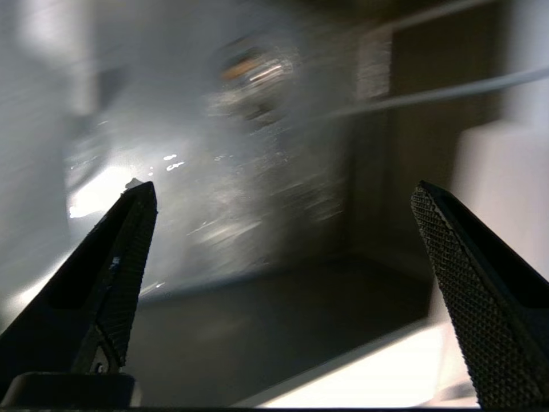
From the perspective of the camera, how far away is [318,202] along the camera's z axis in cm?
60.7

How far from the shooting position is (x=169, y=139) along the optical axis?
448mm

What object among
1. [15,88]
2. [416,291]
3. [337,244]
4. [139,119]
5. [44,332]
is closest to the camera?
[44,332]

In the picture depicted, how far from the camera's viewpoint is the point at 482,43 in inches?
20.02

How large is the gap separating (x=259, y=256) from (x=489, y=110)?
0.367 m

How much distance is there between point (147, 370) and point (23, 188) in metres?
0.220

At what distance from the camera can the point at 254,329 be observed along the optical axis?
0.410 metres

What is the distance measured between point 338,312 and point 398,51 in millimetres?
412

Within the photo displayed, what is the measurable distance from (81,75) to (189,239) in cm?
22.4

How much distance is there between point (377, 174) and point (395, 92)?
5.23 inches

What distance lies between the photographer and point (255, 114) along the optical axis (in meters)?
0.520

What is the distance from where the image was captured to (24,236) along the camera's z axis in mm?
371

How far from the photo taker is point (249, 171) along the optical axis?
1.726 ft

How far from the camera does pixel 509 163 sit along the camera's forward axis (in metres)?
0.508

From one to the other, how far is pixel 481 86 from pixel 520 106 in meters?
0.054

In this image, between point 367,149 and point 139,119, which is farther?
point 367,149

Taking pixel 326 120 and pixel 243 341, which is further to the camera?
pixel 326 120

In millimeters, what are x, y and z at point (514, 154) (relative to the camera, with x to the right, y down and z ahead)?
(319, -68, 514)

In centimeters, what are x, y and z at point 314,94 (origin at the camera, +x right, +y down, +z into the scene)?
(6.0, -16.9, 57.7)

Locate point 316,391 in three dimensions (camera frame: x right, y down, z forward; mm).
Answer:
(41, 180, 362)

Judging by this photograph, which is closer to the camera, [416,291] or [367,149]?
[416,291]

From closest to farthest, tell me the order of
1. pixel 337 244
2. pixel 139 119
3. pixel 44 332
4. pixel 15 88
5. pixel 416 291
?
pixel 44 332 → pixel 15 88 → pixel 139 119 → pixel 416 291 → pixel 337 244

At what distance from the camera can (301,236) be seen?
1.933 feet
